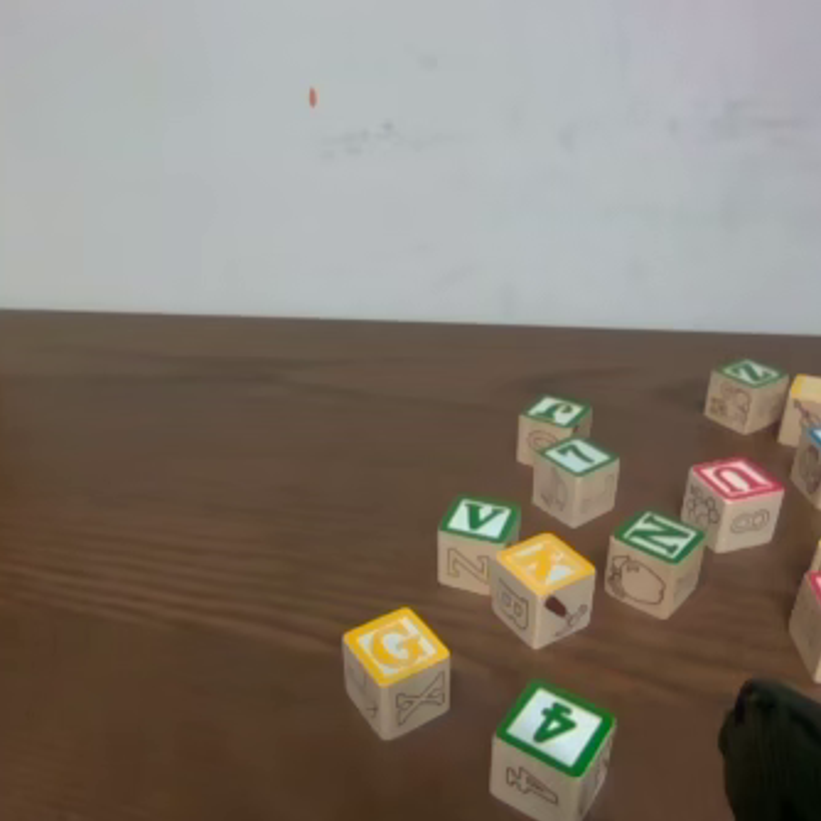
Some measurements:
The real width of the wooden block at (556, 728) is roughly 3.7 centimeters.
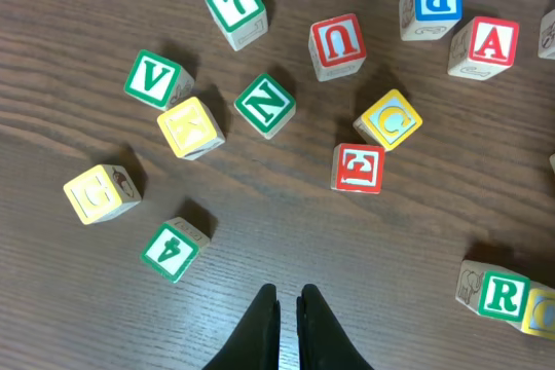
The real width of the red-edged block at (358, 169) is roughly 3.1 centimeters.
